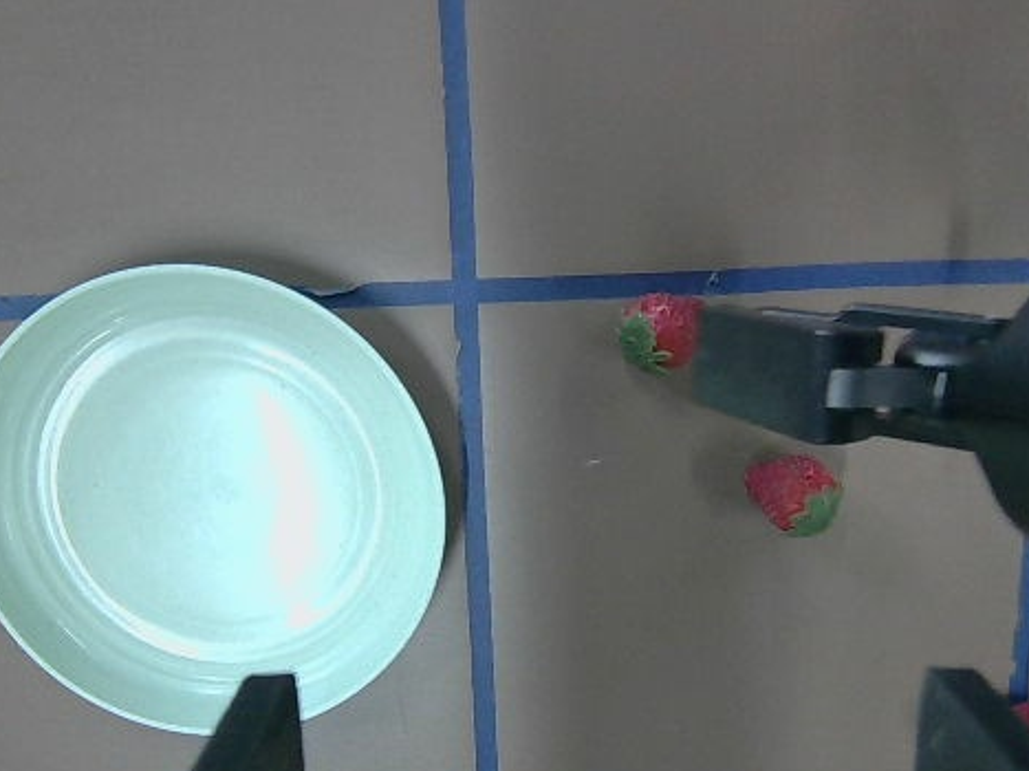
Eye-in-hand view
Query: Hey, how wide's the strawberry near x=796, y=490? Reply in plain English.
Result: The physical width of the strawberry near x=796, y=490 comes out to 3.4 centimetres.
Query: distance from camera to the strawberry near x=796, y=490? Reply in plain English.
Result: In camera coordinates, the strawberry near x=796, y=490 has a depth of 40.6 centimetres.
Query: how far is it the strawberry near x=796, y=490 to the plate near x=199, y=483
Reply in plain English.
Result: The 3D distance between the strawberry near x=796, y=490 and the plate near x=199, y=483 comes to 24.4 centimetres.
